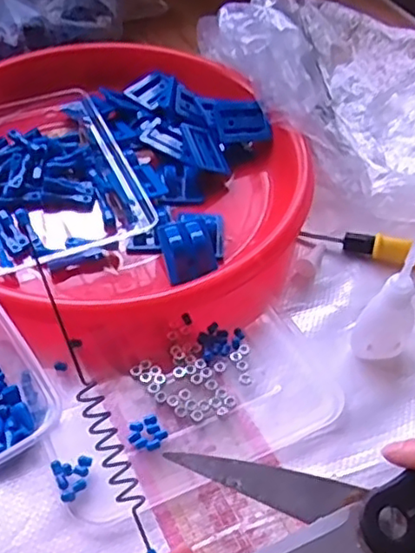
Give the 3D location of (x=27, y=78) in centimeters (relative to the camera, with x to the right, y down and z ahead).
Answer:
(-15.2, -16.6, 53.5)

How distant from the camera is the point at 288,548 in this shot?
0.279m

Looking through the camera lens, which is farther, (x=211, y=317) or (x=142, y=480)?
(x=211, y=317)

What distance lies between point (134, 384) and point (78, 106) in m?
0.249

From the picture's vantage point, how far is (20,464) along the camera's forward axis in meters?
0.344

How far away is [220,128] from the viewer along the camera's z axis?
51.2 cm

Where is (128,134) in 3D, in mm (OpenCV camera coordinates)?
(-65, -115, 518)

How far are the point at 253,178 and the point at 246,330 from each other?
15.2cm

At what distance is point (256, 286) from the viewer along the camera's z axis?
0.425 metres

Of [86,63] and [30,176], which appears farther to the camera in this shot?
[86,63]

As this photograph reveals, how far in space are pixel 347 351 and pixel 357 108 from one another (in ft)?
0.737

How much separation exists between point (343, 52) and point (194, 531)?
1.394ft

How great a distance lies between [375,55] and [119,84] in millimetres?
225

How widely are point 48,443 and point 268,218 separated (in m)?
0.219

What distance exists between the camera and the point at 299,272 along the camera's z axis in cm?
44.3

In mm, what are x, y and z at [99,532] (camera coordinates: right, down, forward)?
(-55, 130, 320)

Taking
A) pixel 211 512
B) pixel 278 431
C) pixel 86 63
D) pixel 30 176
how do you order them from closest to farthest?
pixel 211 512 → pixel 278 431 → pixel 30 176 → pixel 86 63

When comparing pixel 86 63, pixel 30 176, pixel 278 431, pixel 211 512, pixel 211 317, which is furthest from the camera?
pixel 86 63

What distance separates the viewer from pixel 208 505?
0.333 m

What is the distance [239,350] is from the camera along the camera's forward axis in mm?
393

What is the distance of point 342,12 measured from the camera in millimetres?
584

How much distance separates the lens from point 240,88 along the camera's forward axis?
539mm

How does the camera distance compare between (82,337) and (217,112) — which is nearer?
(82,337)
